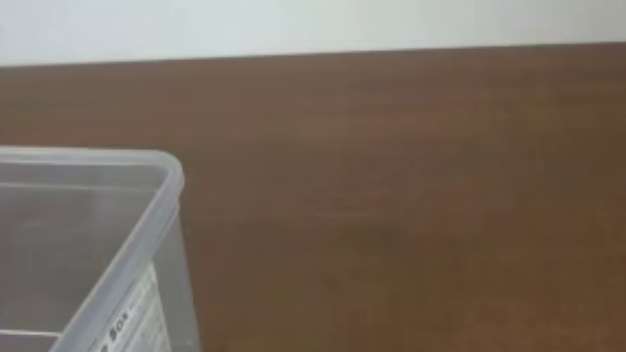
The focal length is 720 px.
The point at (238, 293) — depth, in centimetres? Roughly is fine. About 38 cm from the camera.
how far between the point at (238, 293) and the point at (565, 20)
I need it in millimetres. Straight line: 382 mm.
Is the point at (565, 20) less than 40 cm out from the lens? no
